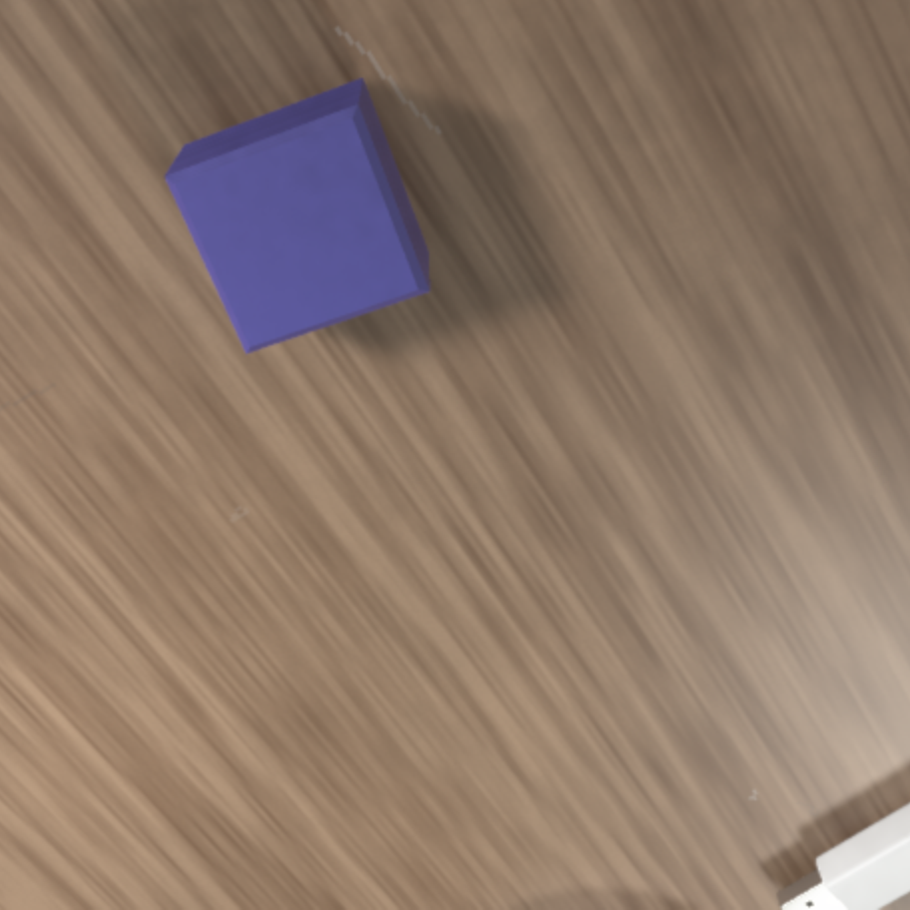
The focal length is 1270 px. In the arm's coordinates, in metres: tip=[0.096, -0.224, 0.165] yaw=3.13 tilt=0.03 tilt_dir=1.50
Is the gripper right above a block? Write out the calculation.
Block: pixel (302, 216)
Going straight down, the gripper lands at: (428, 162)
Offset right in the picture ≈ -0.020 m
Offset up in the picture ≈ -0.001 m
Picture right, in the arm's axes = (cos(yaw), sin(yaw)) = (cos(3.13), sin(3.13)) = (-1.000, 0.012)
Picture up, in the arm's axes = (-sin(yaw), cos(yaw)) = (-0.012, -1.000)
Move = offset right × picture right + offset up × picture up = -0.020 × (-1.000, 0.012) + (-0.001) × (-0.012, -1.000) = (0.020, 0.001) m
New position = tip + move = (0.096, -0.224) + (0.020, 0.001) = (0.116, -0.223) m
Length of the move = √(0.020² + 0.001²) = 0.02002 m
Lined up (within 0.02 m)? 0.02002 ≥ 0.02, so no
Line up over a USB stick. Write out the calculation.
USB stick: pixel (899, 853)
Going straight down, the gripper lands at: (428, 162)
Offset right in the picture ≈ 0.099 m
Offset up in the picture ≈ -0.153 m
Picture right, in the arm's axes = (cos(yaw), sin(yaw)) = (cos(3.13), sin(3.13)) = (-1.000, 0.012)
Picture up, in the arm's axes = (-sin(yaw), cos(yaw)) = (-0.012, -1.000)
Move = offset right × picture right + offset up × picture up = 0.099 × (-1.000, 0.012) + (-0.153) × (-0.012, -1.000) = (-0.097, 0.154) m
New position = tip + move = (0.096, -0.224) + (-0.097, 0.154) = (-0.001, -0.070) m
Length of the move = √((-0.097)² + 0.154²) = 0.182 m
Already lined up (within 0.02 m)? 0.182 ≥ 0.02, so no
